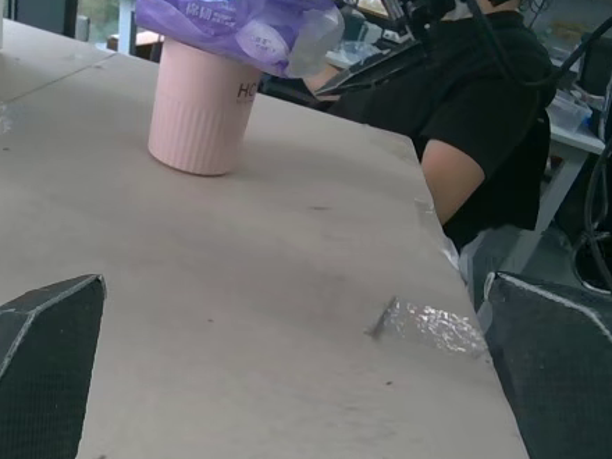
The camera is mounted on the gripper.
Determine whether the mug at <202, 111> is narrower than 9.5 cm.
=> Yes.
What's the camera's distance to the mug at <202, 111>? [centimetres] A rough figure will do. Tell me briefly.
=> Approximately 41 cm.
